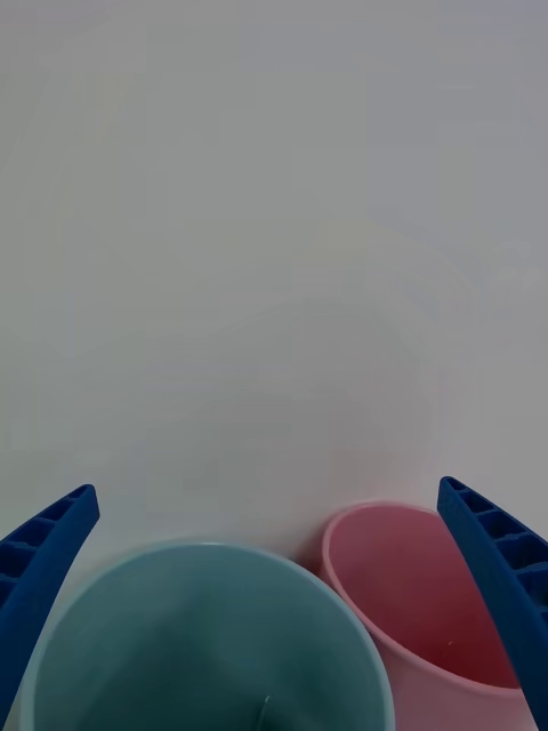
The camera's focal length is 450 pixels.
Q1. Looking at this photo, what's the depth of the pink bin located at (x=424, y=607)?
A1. 39.2 centimetres

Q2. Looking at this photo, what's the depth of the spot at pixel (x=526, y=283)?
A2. 36.0 centimetres

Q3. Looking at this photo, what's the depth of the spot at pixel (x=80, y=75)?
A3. 17.5 centimetres

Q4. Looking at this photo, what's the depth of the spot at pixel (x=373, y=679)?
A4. 22.1 centimetres

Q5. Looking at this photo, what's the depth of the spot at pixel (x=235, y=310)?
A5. 24.4 centimetres

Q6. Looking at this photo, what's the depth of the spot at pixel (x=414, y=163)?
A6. 26.6 centimetres

